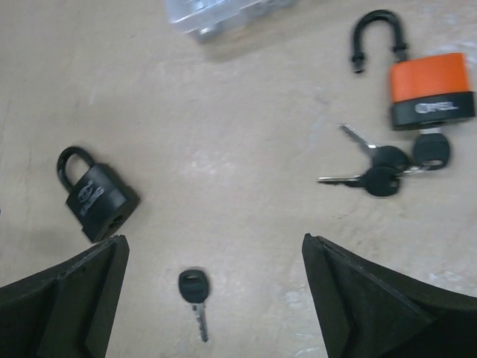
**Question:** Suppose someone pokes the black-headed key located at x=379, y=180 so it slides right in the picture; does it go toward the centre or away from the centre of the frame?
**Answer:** away from the centre

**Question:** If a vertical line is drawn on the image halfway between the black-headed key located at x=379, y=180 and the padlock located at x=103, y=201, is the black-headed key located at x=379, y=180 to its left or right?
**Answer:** right

